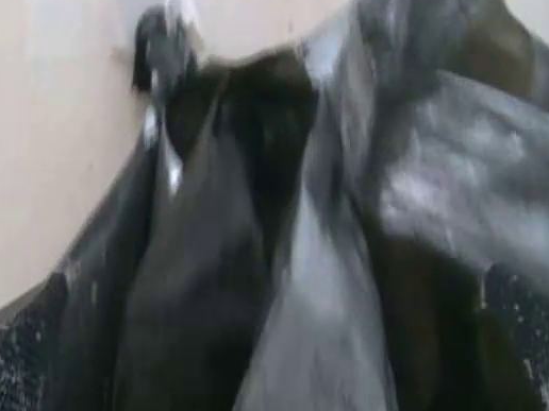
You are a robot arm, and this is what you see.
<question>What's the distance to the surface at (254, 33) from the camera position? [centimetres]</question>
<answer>33.3</answer>
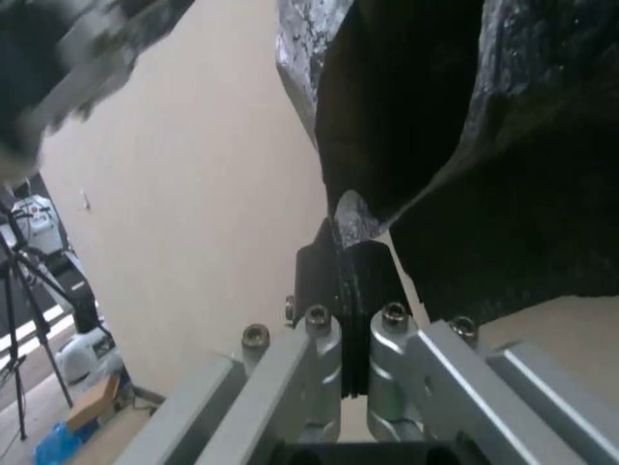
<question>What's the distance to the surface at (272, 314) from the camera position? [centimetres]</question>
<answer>67.5</answer>
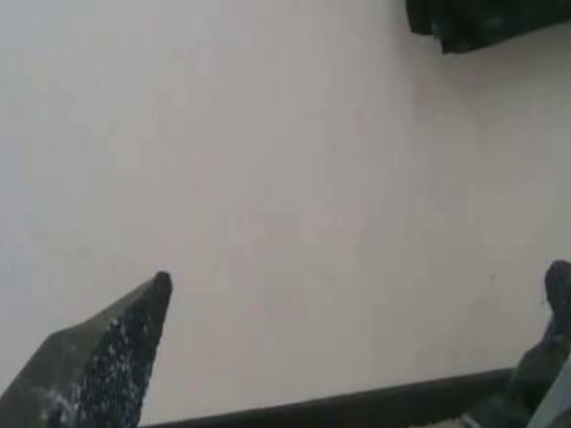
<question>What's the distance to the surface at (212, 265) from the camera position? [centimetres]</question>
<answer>59.5</answer>
